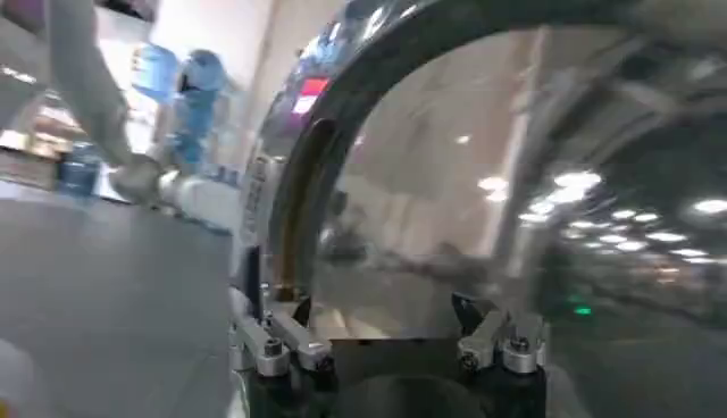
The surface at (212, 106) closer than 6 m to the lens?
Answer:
yes
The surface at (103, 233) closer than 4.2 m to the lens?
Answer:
yes
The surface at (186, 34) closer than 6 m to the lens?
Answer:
yes
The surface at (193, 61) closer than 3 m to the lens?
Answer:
yes
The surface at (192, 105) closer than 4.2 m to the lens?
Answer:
yes
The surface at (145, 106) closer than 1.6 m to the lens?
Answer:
no
